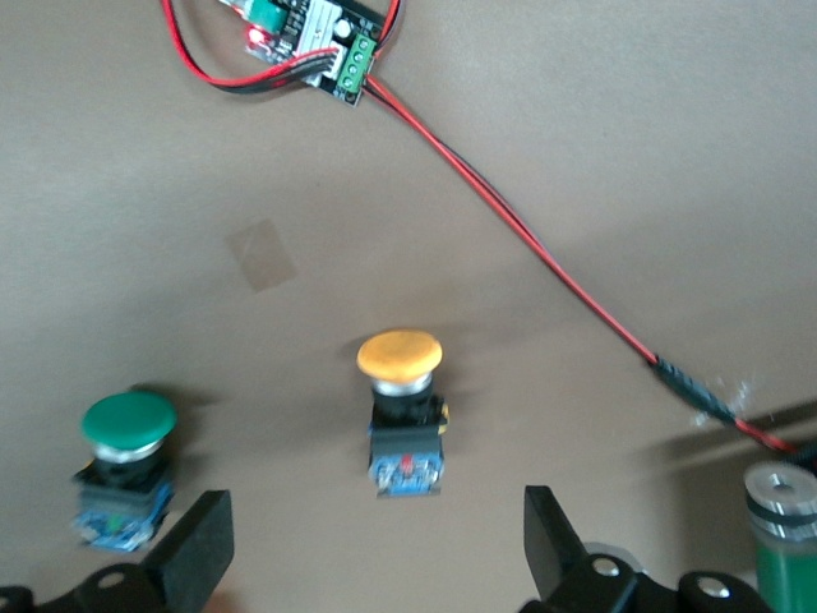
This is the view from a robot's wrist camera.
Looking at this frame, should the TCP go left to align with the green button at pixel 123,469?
Yes.
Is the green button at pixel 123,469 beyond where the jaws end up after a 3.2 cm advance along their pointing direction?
Yes.
